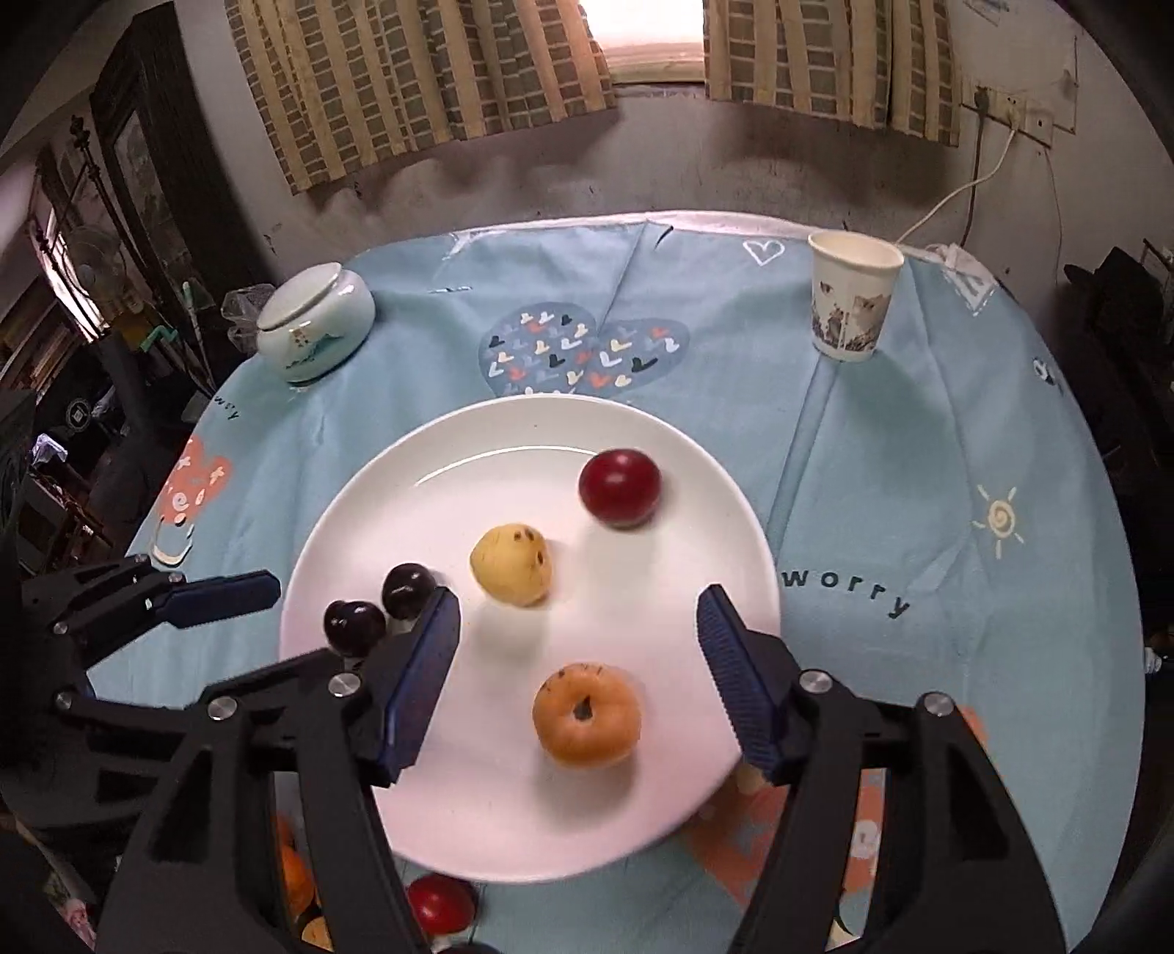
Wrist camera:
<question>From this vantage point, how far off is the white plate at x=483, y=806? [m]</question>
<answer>~0.160 m.</answer>
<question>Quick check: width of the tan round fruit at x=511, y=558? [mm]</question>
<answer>~38 mm.</answer>
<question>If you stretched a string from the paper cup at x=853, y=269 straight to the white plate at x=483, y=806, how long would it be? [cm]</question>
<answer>~36.1 cm.</answer>
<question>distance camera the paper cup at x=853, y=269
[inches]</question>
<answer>~8.9 in.</answer>
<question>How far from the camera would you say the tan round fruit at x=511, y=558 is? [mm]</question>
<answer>~205 mm.</answer>
